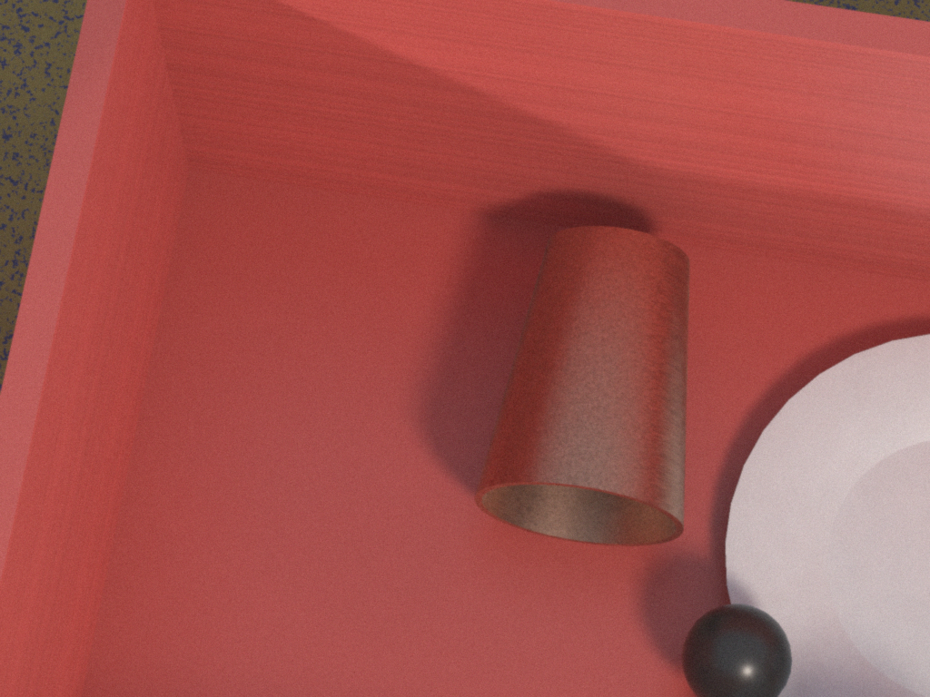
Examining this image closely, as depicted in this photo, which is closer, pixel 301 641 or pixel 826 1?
pixel 301 641

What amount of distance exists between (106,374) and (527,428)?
0.532 feet

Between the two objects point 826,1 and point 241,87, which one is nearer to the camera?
point 241,87

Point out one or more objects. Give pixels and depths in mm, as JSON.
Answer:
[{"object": "ball", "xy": [737, 653], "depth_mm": 1111}]

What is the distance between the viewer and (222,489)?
3.894 ft

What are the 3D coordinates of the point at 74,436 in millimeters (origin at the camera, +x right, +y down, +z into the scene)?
(-141, 32, 1049)

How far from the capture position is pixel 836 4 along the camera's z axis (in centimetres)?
126.1

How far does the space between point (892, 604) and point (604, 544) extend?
4.65 inches

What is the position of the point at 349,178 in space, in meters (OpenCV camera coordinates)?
(-0.048, -0.071, 1.211)

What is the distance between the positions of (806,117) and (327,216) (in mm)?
237

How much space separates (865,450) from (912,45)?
0.227 meters

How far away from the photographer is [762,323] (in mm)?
1212

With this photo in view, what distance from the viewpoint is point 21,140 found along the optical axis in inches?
48.74

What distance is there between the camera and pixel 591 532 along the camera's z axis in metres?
1.179

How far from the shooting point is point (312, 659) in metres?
1.165

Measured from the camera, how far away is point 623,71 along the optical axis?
106.6cm

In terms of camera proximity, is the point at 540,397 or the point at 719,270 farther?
the point at 719,270

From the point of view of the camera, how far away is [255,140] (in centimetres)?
118.8
